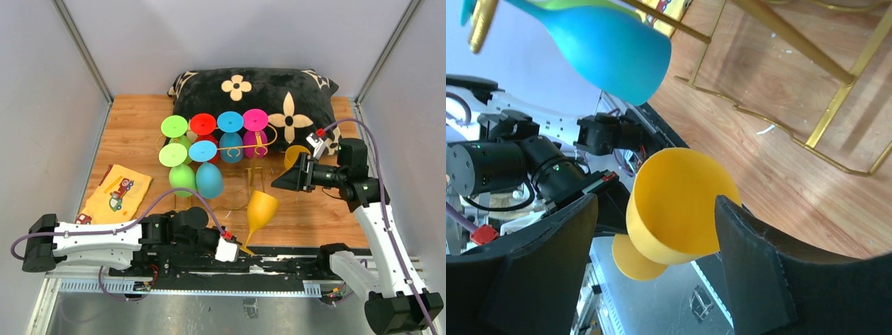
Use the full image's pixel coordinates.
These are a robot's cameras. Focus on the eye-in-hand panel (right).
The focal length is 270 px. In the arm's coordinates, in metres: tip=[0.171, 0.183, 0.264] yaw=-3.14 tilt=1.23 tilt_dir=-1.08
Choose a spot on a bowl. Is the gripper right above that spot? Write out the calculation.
Bowl: at (679, 205)
Going straight down, the gripper lands at: (841, 200)
Gap right in the image ≈ -0.029 m
Gap up in the image ≈ -0.003 m
Image right, in the arm's axes = (cos(yaw), sin(yaw)) = (cos(-3.14), sin(-3.14)) = (-1.000, -0.002)
Image up, in the arm's axes = (-sin(yaw), cos(yaw)) = (0.002, -1.000)
Move = gap right × image right + gap up × image up = -0.029 × (-1.000, -0.002) + (-0.003) × (0.002, -1.000) = (0.029, 0.003) m
Target = tip + move = (0.171, 0.183) + (0.029, 0.003) = (0.200, 0.186) m
Length of the move = √(0.029² + 0.003²) = 0.029 m
Lined up (within 0.02 m)? 0.029 ≥ 0.02, so no
